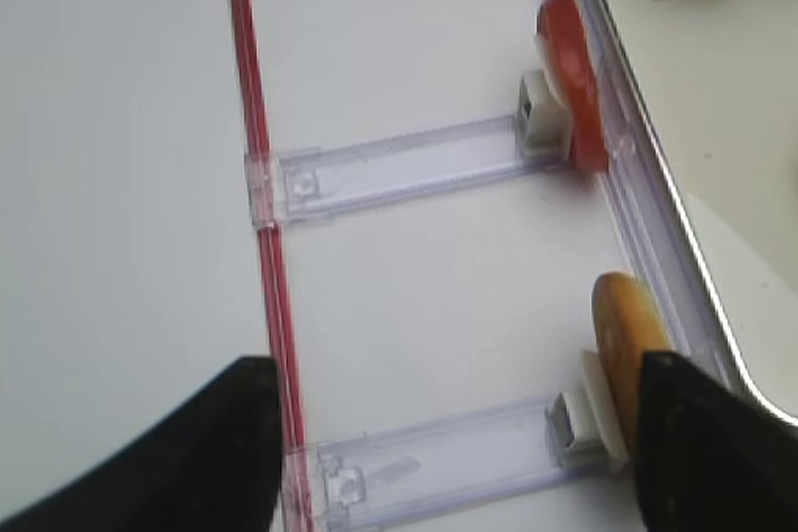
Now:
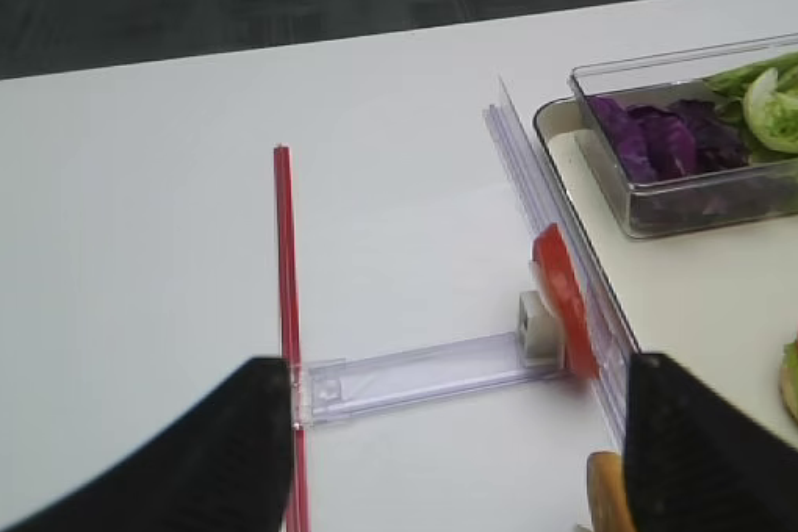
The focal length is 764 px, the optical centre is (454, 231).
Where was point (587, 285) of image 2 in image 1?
[600, 60]
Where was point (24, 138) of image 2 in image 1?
out of view
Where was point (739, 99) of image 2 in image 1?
out of view
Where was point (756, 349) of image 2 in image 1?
[786, 132]
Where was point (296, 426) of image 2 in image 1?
[270, 226]
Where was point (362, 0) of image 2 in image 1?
out of view
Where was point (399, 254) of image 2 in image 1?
[377, 15]
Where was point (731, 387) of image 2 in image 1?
[754, 177]
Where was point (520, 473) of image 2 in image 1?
[517, 275]
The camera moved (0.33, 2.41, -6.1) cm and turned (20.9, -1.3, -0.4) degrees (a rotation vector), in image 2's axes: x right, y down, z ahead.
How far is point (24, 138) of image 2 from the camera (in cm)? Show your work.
Match in image 1: out of view, so can't triangulate
Estimated depth ≈ 59.4 cm
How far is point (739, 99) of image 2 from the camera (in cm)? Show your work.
Match in image 1: out of view, so can't triangulate
Estimated depth ≈ 56.4 cm
